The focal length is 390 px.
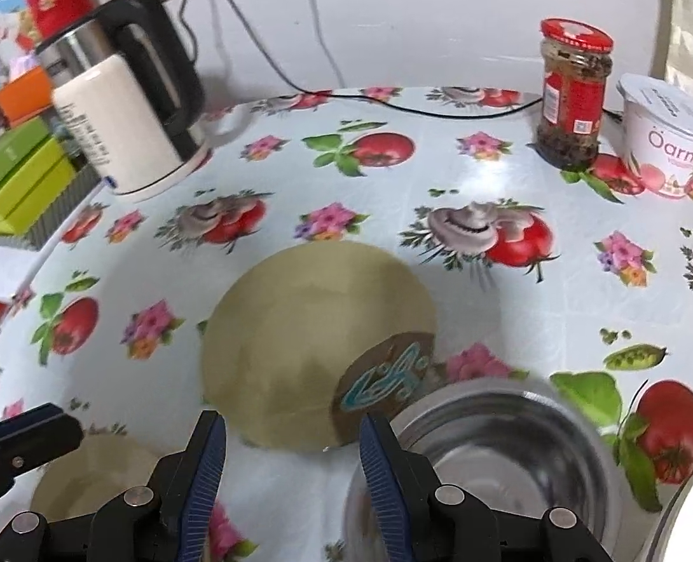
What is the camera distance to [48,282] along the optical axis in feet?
1.19

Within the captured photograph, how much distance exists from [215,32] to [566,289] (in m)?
0.64

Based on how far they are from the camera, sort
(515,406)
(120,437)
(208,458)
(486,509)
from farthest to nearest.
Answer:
1. (120,437)
2. (515,406)
3. (208,458)
4. (486,509)

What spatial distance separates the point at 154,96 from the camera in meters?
0.36

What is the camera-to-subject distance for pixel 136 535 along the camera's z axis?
0.06 m

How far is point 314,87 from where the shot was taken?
61.0cm

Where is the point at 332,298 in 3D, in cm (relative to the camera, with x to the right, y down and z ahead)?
(-1.0, 1.1, 26.3)

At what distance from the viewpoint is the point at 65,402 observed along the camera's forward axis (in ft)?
0.83

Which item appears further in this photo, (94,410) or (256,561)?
(94,410)

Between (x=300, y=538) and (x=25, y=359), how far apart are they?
1.101 ft

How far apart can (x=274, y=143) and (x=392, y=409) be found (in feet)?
1.14

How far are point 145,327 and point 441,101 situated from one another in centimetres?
40.8

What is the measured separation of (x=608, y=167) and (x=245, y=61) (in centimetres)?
57.2

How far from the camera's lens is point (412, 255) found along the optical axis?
28.5 cm

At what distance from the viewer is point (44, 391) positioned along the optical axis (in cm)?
26.6

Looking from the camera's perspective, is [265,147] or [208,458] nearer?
[208,458]

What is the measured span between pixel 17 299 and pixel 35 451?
393mm

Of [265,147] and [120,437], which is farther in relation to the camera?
[265,147]

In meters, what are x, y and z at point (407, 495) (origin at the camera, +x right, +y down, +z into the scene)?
(0.015, 0.047, 0.077)

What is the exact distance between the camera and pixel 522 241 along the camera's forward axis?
0.908 feet

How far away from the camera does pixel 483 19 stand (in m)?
0.44

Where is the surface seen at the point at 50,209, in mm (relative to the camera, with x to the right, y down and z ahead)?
(-412, -115, 433)

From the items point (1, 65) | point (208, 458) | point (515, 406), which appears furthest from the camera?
point (1, 65)
